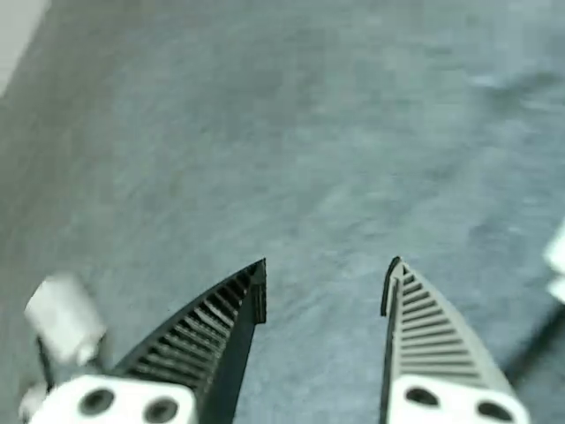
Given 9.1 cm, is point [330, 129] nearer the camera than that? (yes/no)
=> no
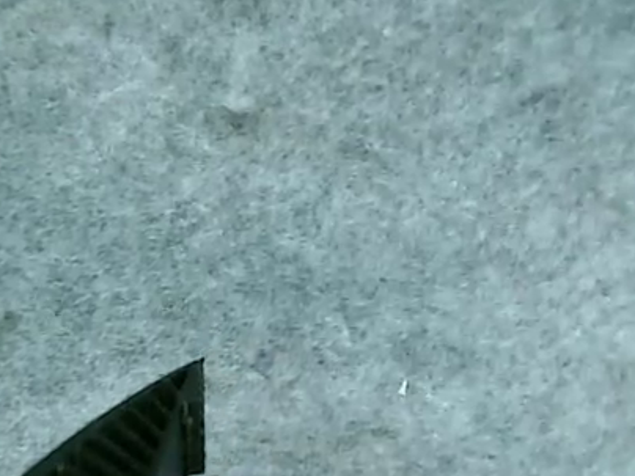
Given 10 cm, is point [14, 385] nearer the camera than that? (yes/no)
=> no
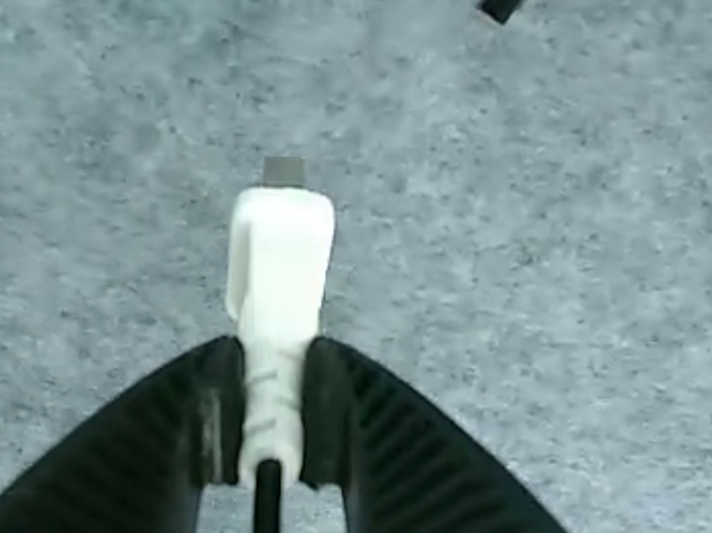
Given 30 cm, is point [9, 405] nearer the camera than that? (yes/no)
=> yes
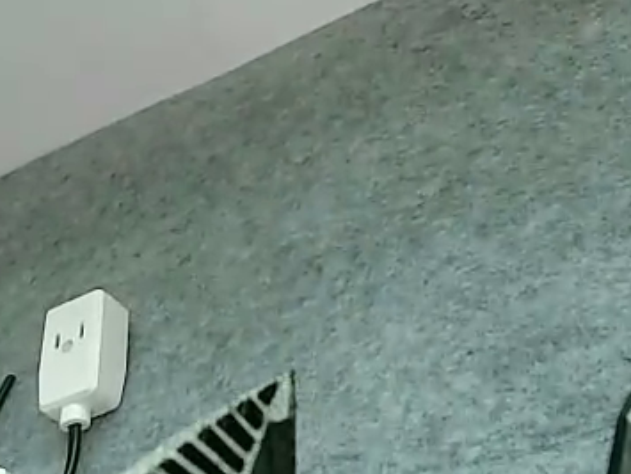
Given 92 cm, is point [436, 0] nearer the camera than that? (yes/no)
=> yes
